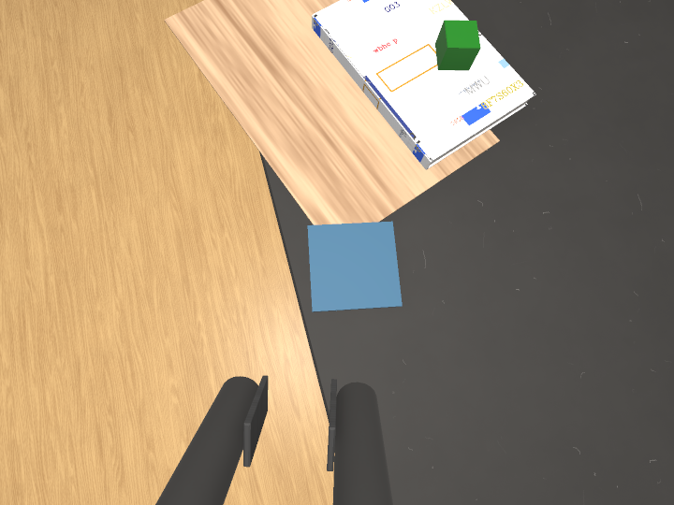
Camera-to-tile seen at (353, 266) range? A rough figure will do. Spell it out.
Three hundred seventy millimetres.
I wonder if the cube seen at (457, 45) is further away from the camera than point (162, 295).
No.
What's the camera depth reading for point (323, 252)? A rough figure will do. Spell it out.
Three hundred seventy-two millimetres.
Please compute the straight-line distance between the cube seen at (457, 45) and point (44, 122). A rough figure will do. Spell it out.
One thousand two hundred nine millimetres.
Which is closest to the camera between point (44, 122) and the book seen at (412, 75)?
The book seen at (412, 75).
